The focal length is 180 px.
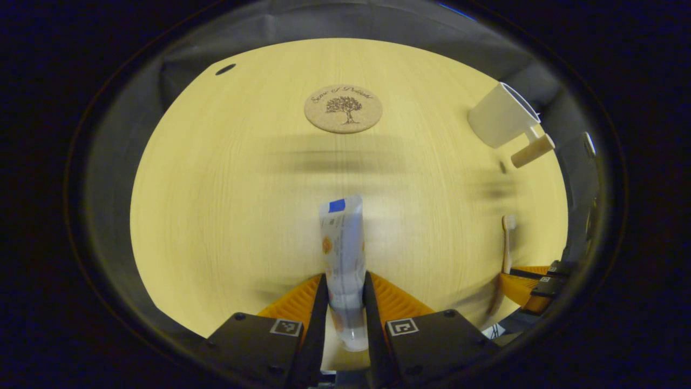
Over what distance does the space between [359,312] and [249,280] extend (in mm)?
120

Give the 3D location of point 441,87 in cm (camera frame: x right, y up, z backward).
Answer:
(18.4, 24.9, -23.7)

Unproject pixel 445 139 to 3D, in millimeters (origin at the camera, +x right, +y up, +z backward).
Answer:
(134, 93, -199)

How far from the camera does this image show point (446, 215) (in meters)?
0.173

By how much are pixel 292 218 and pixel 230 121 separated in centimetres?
19.6

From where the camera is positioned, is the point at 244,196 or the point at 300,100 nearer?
the point at 244,196

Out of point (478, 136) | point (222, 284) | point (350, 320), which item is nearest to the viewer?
point (350, 320)

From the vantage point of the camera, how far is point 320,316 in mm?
77

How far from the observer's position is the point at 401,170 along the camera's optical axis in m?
0.183

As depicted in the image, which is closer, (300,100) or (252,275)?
(252,275)

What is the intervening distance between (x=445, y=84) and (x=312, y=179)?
13.91 inches

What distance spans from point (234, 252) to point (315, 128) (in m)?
0.190

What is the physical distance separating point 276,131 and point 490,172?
12.16 inches

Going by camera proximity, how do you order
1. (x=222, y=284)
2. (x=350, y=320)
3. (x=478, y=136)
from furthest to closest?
(x=478, y=136), (x=222, y=284), (x=350, y=320)

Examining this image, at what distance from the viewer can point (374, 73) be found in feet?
0.776

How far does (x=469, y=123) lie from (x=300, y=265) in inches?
13.16

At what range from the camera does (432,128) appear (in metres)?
0.204

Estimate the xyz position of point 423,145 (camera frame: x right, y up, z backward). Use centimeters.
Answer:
(9.4, 7.7, -19.4)

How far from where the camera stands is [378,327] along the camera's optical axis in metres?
0.065

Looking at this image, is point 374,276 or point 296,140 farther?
point 296,140

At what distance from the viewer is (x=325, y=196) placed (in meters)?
0.171

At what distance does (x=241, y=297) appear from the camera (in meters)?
0.138

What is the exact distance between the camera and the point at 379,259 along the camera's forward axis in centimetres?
16.1
